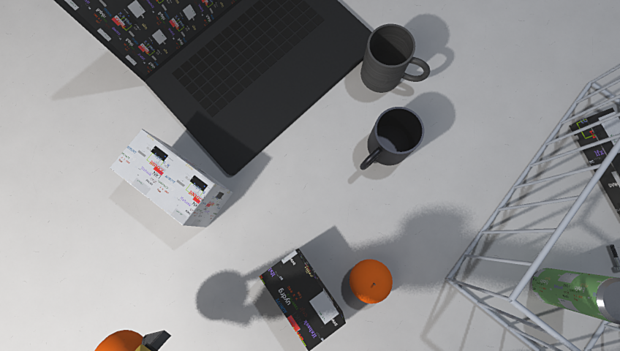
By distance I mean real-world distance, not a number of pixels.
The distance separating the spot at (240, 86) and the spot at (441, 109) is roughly 34.8 centimeters.
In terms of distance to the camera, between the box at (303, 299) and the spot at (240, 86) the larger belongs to the spot at (240, 86).
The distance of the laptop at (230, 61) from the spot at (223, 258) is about 33.7 centimeters.
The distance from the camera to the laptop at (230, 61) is 59.9 centimeters.
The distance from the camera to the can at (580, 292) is 42.8 centimeters.
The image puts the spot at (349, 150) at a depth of 57.7 centimeters.
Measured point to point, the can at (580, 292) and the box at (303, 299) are 35.0 centimeters apart.
